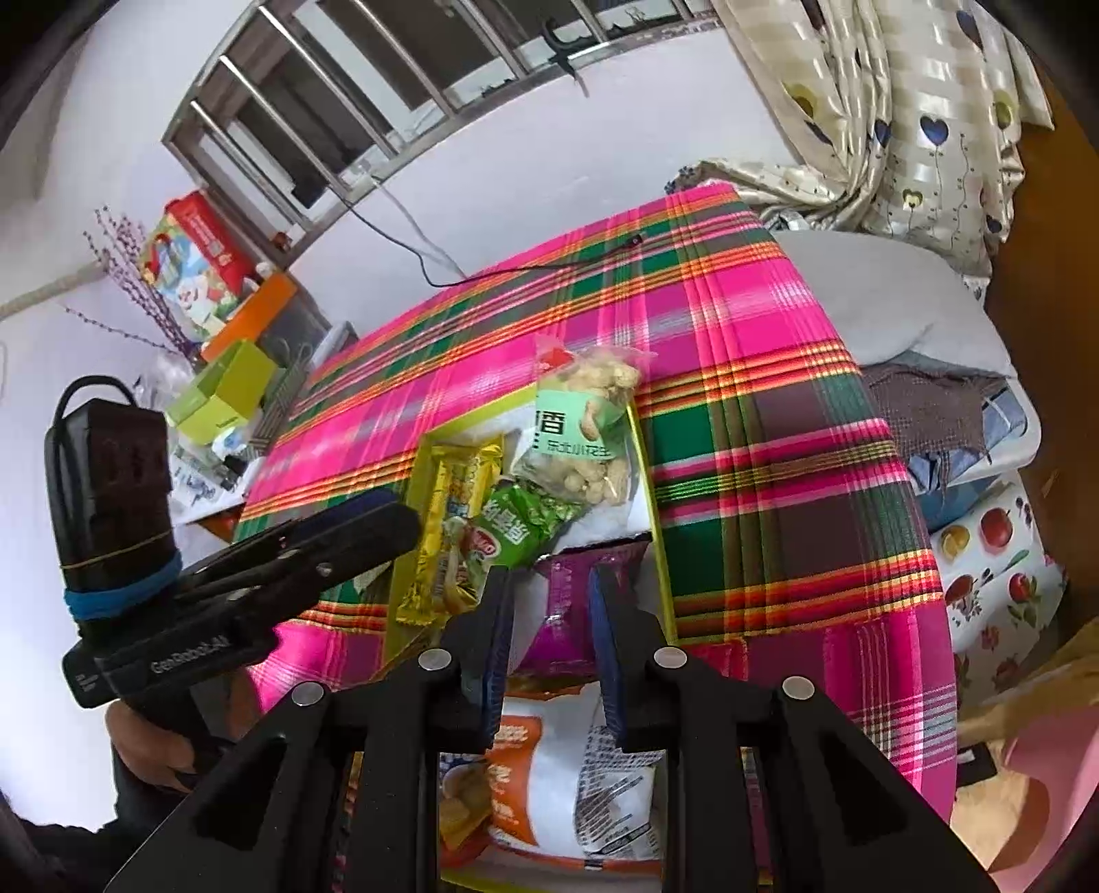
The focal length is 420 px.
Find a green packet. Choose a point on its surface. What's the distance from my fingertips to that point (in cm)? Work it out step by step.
Where the fingertips would meet: at (551, 583), depth ≈ 12.9 cm
Green packet: at (520, 516), depth ≈ 20.7 cm
Ahead = object depth − fingertip depth = 20.7 − 12.9 = 7.8 cm
Right of the fingertips ≈ -1.5 cm
Down from the fingertips ≈ -1.2 cm
Distance = √(ahead² + right² + down²) = √(7.8² + (-1.5)² + (-1.2)²) = 8.0 cm
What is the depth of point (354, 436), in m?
0.45
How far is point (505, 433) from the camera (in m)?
0.29
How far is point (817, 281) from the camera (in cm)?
45.2
